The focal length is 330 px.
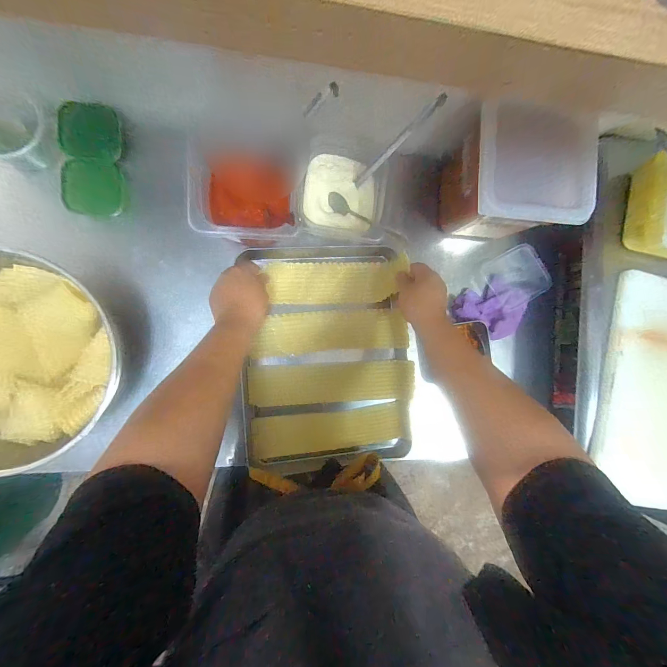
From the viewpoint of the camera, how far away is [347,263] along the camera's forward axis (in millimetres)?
614

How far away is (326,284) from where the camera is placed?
2.000 feet

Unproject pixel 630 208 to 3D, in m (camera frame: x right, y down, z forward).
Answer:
(0.507, -0.214, 0.556)

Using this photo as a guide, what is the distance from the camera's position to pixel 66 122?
0.514m

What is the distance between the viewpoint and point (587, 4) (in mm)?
162

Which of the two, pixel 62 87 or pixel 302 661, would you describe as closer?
pixel 302 661

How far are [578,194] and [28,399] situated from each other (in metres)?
0.892

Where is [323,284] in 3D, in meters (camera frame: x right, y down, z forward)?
(-0.018, -0.093, 0.609)

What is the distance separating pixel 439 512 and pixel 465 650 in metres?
1.438

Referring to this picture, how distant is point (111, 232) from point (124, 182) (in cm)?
8.8

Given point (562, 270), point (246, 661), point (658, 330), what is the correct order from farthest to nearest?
point (562, 270)
point (658, 330)
point (246, 661)

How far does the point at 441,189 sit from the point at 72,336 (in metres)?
0.708

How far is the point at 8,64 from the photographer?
1.513ft

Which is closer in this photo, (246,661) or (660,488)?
(246,661)

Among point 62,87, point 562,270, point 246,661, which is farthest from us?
point 562,270

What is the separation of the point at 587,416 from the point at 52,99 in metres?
1.017

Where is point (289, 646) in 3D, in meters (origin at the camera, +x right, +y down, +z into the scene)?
(-0.029, 0.203, 0.212)

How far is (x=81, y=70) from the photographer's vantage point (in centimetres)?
48.7

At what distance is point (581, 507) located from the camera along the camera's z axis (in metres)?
0.299

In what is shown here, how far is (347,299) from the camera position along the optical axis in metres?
0.617

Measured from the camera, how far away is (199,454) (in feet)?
1.078

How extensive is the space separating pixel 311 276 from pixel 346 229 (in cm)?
10.5
